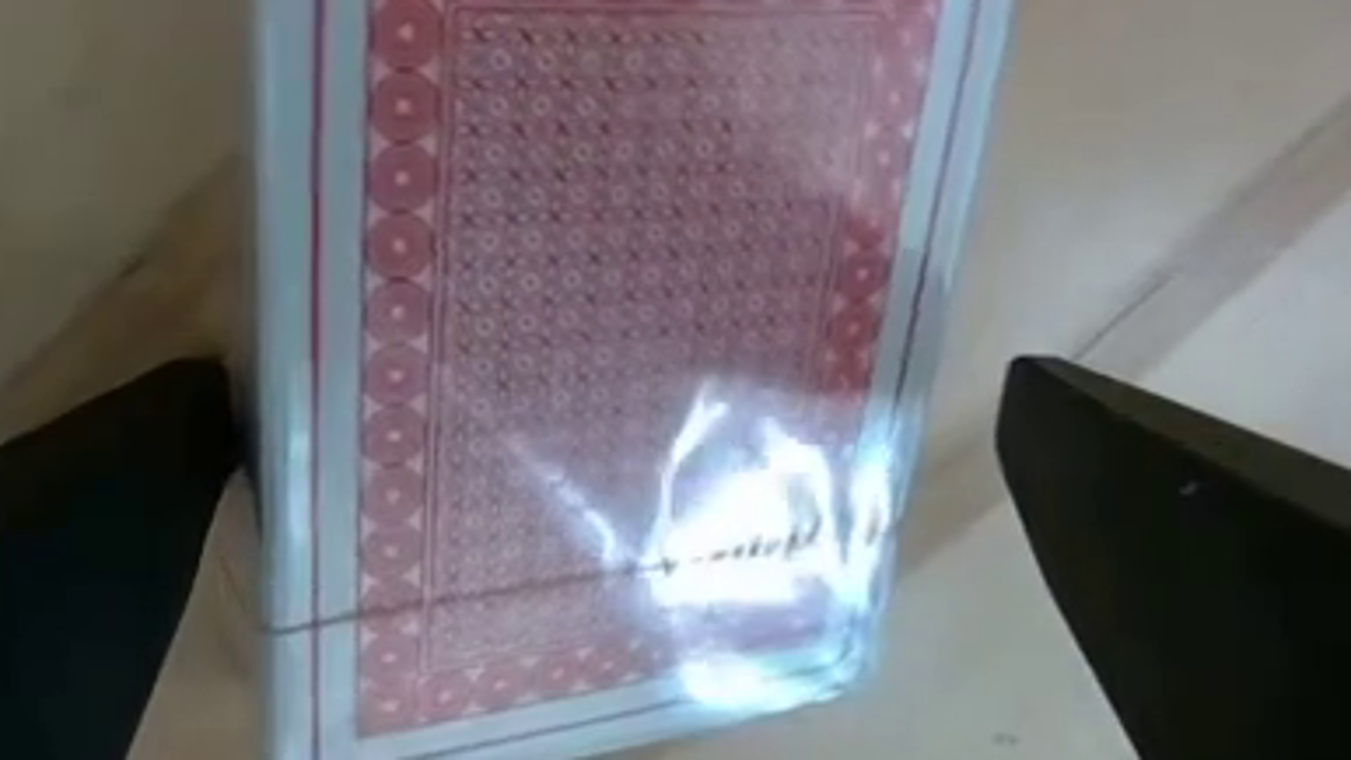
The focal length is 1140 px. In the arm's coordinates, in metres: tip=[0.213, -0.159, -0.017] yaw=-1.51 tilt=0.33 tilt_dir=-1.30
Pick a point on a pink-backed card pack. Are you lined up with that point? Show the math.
Pink-backed card pack: pixel (621, 243)
Going straight down, the gripper lands at: (619, 414)
Offset right in the picture ~ -0.003 m
Offset up in the picture ~ 0.019 m
Picture right, in the arm's axes = (cos(yaw), sin(yaw)) = (cos(-1.51), sin(-1.51)) = (0.061, -0.998)
Picture up, in the arm's axes = (-sin(yaw), cos(yaw)) = (0.998, 0.061)
Move = offset right * picture right + offset up * picture up = -0.003 * (0.061, -0.998) + 0.019 * (0.998, 0.061) = (0.019, 0.004) m
Goal = tip + move = (0.213, -0.159) + (0.019, 0.004) = (0.232, -0.155) m
Distance to move = sqrt(0.019**2 + 0.004**2) = 0.019 m
Lined up (within 0.02 m)? 0.019 < 0.02, so yes
